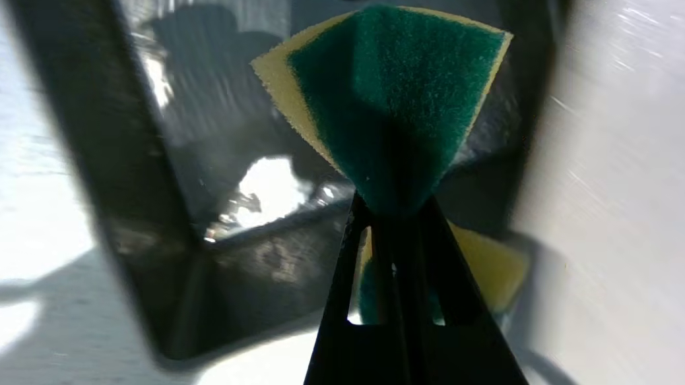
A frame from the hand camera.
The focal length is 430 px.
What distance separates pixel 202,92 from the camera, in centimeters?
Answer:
I'd say 45 cm.
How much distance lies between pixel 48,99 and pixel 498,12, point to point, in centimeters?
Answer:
I get 46 cm.
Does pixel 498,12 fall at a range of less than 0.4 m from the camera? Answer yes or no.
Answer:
No.
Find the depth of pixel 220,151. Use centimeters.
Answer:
Close to 45 cm.
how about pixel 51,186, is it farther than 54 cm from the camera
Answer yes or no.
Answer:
No.
